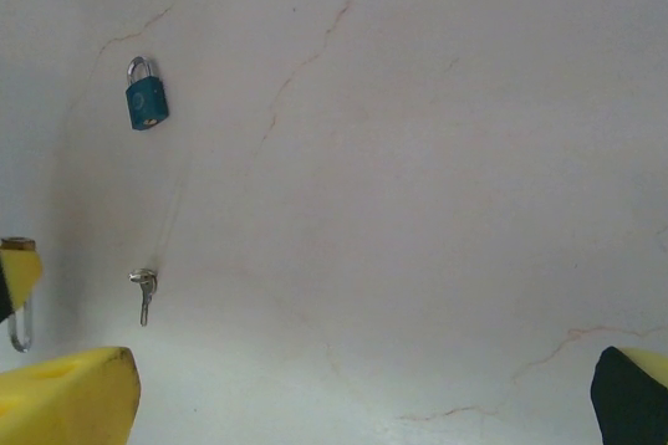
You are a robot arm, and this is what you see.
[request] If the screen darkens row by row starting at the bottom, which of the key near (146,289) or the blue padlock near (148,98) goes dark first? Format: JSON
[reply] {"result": "the key"}
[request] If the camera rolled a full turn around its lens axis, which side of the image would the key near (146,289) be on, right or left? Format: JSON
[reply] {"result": "left"}
